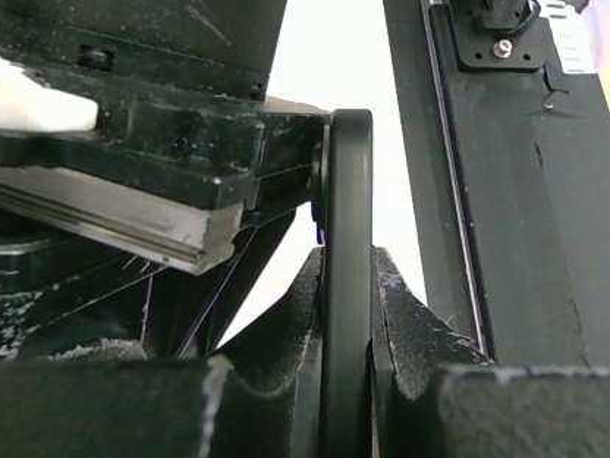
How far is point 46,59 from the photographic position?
0.08 m

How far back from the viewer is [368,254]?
10.1 centimetres

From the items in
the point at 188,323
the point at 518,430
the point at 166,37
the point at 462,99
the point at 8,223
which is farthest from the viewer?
the point at 462,99

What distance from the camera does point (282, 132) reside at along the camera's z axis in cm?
10.3

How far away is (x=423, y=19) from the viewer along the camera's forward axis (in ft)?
1.43

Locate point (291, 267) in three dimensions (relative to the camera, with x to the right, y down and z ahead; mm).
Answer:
(-8, 23, 358)

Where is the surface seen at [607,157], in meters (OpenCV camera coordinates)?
(0.224, -0.052, 0.405)

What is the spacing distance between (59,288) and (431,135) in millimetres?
360

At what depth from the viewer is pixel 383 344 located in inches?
3.39

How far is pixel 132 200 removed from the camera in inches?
2.65

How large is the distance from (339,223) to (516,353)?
293 millimetres

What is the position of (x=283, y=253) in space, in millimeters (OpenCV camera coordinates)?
(-13, 15, 361)

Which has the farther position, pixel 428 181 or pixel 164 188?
pixel 428 181

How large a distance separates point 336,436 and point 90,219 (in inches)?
1.96

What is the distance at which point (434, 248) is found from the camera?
0.38m

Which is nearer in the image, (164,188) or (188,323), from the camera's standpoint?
(164,188)

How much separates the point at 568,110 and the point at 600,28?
0.10 metres

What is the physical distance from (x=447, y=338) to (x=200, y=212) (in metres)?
0.04

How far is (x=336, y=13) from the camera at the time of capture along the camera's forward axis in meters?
0.42

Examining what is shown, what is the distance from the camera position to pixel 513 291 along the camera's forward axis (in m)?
0.37

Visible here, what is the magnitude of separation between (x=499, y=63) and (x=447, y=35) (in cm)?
4.4

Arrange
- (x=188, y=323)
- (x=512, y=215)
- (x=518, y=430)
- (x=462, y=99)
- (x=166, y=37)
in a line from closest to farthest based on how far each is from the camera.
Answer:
(x=518, y=430), (x=166, y=37), (x=188, y=323), (x=512, y=215), (x=462, y=99)

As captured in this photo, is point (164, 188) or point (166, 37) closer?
point (164, 188)
